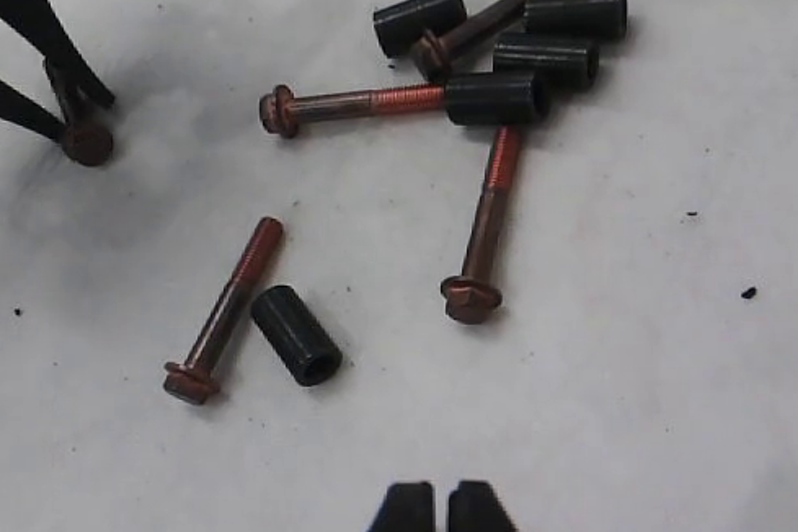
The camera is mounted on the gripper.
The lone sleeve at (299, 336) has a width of 17 mm.
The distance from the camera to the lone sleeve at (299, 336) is 261 mm.
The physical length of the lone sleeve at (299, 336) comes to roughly 37 mm.
